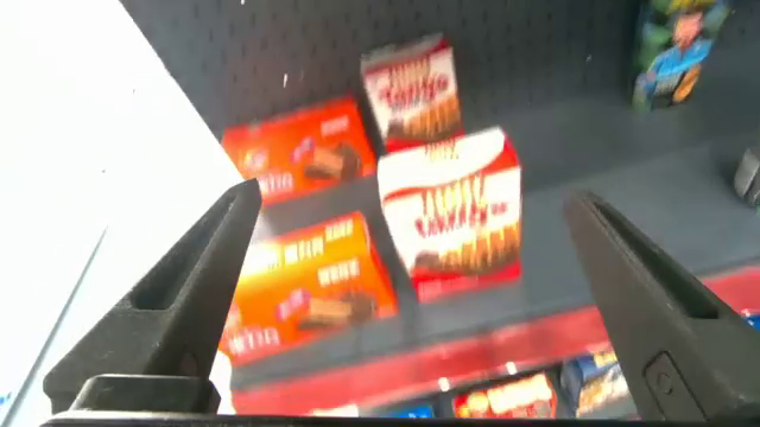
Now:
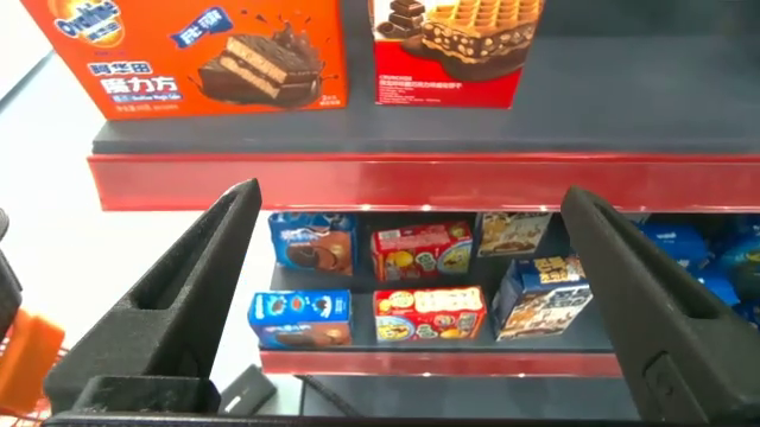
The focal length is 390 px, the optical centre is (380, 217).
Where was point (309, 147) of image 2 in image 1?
[382, 356]
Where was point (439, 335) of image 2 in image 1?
hidden
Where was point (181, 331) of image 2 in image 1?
on the gripper
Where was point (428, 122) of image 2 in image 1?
[462, 311]
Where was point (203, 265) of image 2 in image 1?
on the gripper
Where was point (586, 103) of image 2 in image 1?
[577, 258]
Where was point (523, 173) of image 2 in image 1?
[545, 335]
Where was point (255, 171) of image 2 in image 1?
[349, 382]
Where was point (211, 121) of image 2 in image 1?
[308, 349]
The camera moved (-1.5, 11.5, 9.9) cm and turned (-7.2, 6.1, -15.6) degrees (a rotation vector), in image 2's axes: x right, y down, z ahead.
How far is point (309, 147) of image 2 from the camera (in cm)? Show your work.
In image 1: (382, 356)
Lens distortion: small
With the camera's turn undone = (382, 356) rotated by (7.2, -6.1, 15.6) degrees = (311, 295)
Parallax in y = 295 - 147 = 148 px
Pixels from centre = 295 - 217 = 78 px
Depth = (focal length * move down - pixels from centre * move ahead) / parallax = (390 * 11.5 - 78 * 9.9) / 148 = (4485 - 772.2) / 148 = 3712.8 / 148 = 25.1 cm
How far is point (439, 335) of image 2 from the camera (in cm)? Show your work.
In image 1: hidden, so can't triangulate
Depth by eye ≈ 56.1 cm
